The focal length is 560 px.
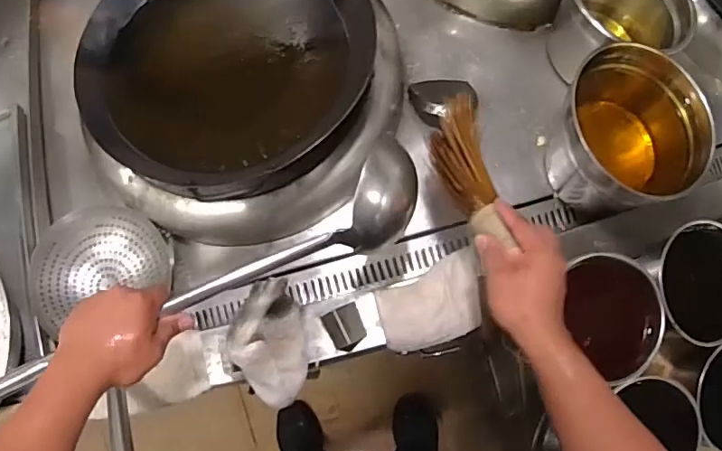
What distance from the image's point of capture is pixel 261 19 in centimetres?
79.7

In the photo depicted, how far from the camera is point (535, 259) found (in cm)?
57.5

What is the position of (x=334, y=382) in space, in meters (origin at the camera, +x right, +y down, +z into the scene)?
(-0.070, 0.430, 1.490)

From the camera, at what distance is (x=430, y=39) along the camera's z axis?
0.97m

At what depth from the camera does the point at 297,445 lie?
1.47 meters

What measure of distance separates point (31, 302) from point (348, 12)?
65.9cm

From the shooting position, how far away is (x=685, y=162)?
0.75 m

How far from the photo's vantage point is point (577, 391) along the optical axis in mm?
499

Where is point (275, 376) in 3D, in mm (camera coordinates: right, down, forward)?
(-107, 191, 681)

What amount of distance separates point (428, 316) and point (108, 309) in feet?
1.41

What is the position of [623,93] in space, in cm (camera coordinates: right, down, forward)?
(38.4, -19.1, 73.3)

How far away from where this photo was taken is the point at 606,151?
84.5 centimetres

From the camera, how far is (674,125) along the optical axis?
74.3 cm

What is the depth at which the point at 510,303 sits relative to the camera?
21.97 inches
